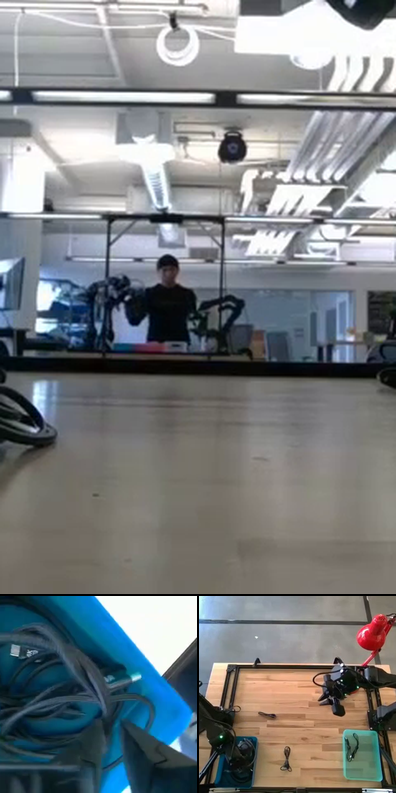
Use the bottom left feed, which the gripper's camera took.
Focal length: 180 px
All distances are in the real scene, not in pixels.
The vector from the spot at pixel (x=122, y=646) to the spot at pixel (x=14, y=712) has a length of 4 inches.
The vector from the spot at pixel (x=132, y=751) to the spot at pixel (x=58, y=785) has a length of 2 inches.
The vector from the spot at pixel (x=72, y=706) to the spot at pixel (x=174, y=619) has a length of 7 inches.
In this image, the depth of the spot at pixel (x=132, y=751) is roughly 3 inches.
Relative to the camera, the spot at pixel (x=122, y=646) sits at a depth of 6 inches.
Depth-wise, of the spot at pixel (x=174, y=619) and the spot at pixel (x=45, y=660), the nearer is the spot at pixel (x=45, y=660).
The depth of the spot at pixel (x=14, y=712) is 6 inches.
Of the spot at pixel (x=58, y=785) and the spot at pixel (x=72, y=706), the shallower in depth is the spot at pixel (x=58, y=785).
